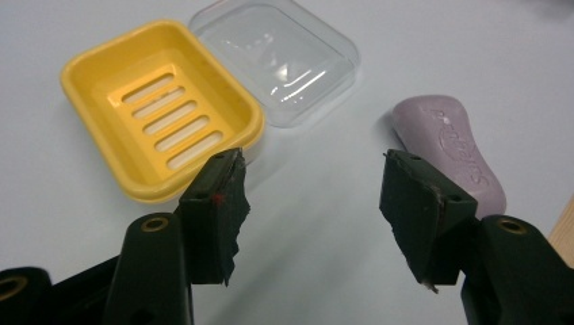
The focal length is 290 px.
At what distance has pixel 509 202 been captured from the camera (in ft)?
0.639

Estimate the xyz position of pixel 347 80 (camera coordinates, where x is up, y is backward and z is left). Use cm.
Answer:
(6.7, -24.1, -4.9)

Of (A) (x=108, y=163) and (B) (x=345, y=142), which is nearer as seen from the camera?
(A) (x=108, y=163)

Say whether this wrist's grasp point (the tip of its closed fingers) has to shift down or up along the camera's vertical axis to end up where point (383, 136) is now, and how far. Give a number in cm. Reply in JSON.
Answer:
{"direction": "up", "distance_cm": 2.7}

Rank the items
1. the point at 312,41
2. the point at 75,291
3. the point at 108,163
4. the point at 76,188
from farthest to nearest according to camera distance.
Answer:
the point at 312,41, the point at 76,188, the point at 108,163, the point at 75,291

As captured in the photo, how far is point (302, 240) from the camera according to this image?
182 millimetres

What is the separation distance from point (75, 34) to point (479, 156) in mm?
340

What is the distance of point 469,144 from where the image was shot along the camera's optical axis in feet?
0.591

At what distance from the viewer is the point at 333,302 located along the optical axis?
167 mm

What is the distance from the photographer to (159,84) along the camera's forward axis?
226mm

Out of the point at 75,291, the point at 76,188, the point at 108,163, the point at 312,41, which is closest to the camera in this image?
the point at 75,291

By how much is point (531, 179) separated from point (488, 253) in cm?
18.9

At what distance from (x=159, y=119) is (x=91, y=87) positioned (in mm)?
54

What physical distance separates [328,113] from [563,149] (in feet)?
0.569

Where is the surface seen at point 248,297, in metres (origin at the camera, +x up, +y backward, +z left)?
(-0.077, -0.168, 0.022)

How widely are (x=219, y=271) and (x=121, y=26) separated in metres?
0.282

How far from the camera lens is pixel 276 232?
0.606ft

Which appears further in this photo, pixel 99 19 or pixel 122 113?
pixel 99 19

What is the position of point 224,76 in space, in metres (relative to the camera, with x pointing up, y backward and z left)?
(0.057, -0.195, 0.042)

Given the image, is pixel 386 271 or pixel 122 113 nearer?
pixel 386 271

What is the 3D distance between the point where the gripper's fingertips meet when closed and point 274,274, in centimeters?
8.6

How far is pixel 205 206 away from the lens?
0.071 meters

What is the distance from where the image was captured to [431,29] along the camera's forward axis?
0.271 meters

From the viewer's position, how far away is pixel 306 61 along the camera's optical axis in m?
0.250

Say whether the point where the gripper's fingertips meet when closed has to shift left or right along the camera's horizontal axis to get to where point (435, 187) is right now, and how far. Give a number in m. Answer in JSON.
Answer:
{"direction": "right", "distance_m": 0.028}

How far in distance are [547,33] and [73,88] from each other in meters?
0.395

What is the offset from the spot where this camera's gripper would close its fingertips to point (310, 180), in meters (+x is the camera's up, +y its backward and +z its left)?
(-0.005, -0.087, -0.006)
